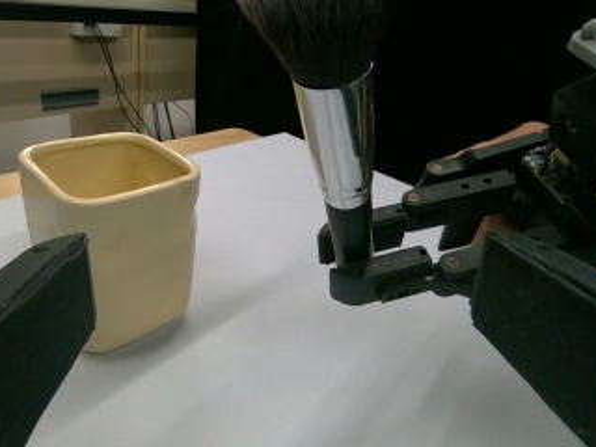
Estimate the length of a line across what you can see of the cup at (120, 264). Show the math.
Physical span ~ 13.0 cm
Edge pixels: (105, 134), (130, 339)
Span in the image = sqrt((130 - 105)**2 + (339 - 134)**2) = 207 px
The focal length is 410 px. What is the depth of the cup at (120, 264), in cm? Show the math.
Distance from the camera = focal length * physical span / span in the image = 410 * 13.0 / 207 = 25.7 cm
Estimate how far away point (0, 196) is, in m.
0.419
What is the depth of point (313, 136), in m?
0.115
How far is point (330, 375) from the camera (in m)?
0.256
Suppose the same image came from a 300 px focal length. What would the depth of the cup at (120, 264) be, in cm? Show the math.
Distance from the camera = focal length * physical span / span in the image = 300 * 13.0 / 207 = 18.8 cm
